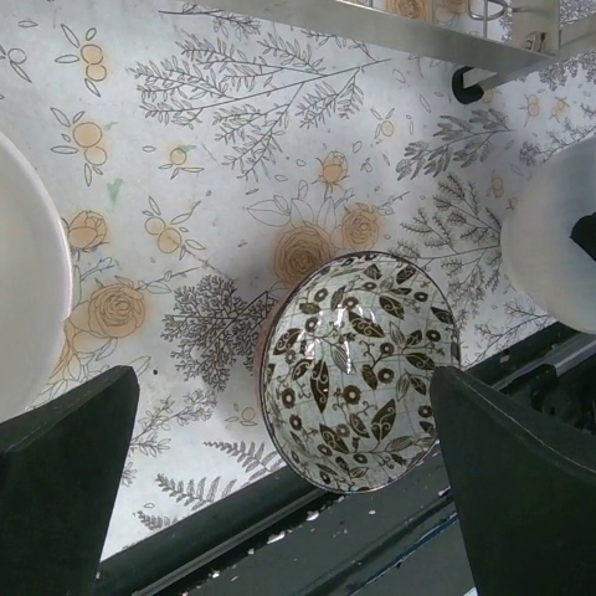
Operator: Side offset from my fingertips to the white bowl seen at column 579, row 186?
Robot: right 5.9 inches
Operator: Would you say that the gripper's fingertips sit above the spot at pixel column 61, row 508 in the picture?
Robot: yes
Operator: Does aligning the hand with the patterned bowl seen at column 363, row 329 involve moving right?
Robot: yes
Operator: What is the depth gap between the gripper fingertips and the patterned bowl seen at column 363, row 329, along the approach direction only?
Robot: around 4.1 inches
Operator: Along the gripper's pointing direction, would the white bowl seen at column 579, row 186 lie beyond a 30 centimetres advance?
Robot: no
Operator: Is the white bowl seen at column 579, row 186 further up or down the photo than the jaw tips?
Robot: up
